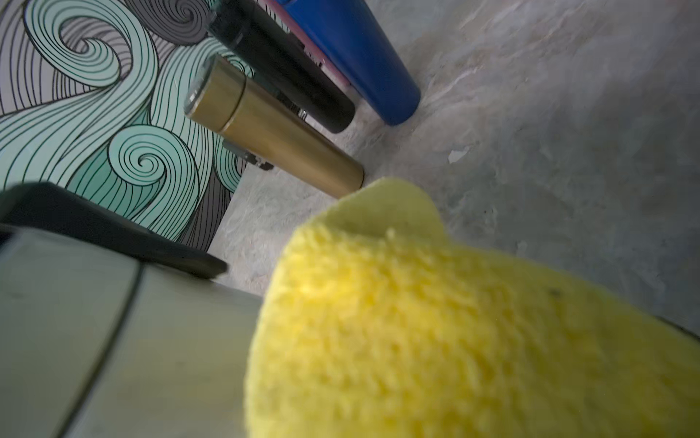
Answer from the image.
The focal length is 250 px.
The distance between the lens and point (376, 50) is 28.1 centimetres.
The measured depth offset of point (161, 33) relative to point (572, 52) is 29.4 centimetres.
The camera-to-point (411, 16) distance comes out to 42.3 centimetres.
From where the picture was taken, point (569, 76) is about 24.4 centimetres away.
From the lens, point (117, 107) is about 52.9 centimetres away.
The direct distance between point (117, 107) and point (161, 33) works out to 18.2 centimetres.
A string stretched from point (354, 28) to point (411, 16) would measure 23.8 centimetres.
